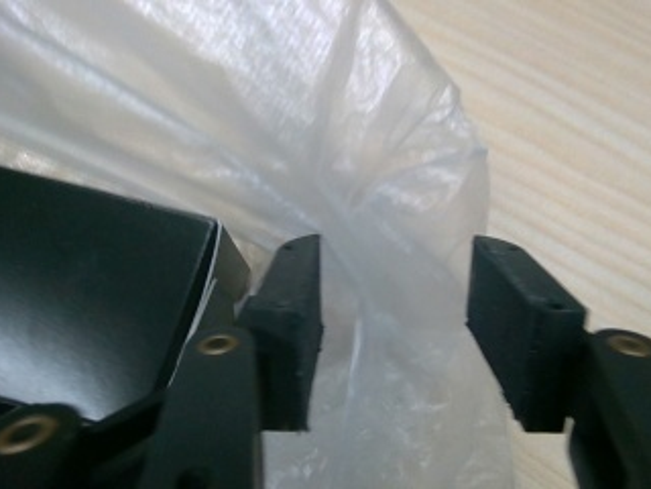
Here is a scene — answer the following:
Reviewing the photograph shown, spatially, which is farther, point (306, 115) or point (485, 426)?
point (306, 115)

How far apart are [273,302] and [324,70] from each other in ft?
0.452

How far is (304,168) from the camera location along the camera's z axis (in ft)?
0.561

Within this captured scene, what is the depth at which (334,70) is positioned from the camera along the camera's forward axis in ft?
0.607

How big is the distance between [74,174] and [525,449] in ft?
0.618

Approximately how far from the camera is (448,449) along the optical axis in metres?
0.143

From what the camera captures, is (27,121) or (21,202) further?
(27,121)

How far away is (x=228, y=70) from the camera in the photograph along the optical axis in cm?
18.3

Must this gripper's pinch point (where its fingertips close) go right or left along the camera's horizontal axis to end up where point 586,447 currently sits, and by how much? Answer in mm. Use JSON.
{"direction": "right", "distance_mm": 23}

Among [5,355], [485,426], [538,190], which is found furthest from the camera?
[538,190]

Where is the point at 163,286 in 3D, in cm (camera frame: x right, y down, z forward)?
(-4.1, 1.1, 11.7)

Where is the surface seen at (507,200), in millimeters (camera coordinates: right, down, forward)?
(72, -17, 170)

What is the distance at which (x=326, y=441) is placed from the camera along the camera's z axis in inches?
5.66

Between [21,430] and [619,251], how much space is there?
7.39 inches

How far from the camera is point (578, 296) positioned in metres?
0.159

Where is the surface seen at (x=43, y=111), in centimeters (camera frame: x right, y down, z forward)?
(-10.8, -5.1, 17.8)

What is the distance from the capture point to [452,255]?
0.163m

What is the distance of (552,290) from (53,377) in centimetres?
11.5

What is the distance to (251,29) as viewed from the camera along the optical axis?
0.189 metres

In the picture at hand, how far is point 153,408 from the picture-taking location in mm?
69

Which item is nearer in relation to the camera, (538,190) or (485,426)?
(485,426)

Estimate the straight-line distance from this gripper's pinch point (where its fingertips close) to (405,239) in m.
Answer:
0.054

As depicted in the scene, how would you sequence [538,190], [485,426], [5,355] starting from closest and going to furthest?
1. [5,355]
2. [485,426]
3. [538,190]

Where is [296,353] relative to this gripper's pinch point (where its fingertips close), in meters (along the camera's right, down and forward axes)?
(-0.022, 0.012, -0.038)

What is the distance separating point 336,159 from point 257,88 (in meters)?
0.045

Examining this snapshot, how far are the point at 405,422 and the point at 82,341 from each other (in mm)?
99

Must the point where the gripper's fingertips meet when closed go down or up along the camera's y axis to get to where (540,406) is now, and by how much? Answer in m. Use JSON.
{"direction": "down", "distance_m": 0.021}
